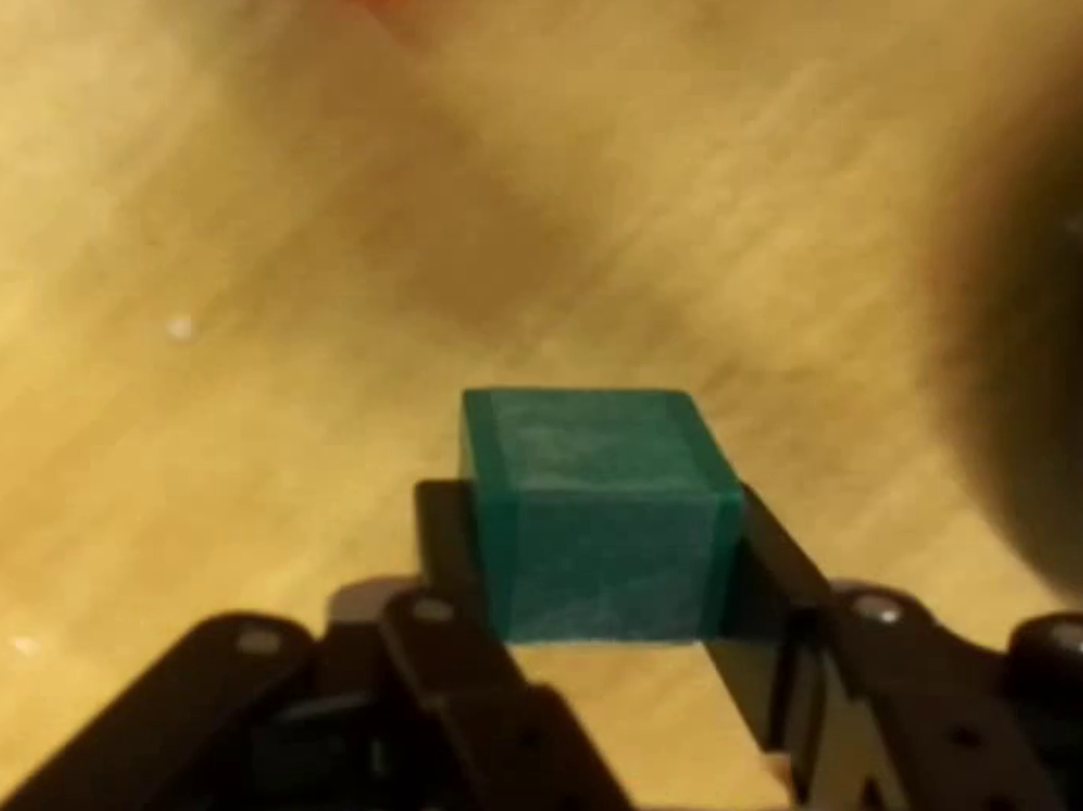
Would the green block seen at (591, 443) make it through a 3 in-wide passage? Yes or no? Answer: yes
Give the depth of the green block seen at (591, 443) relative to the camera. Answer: roughly 6.4 in
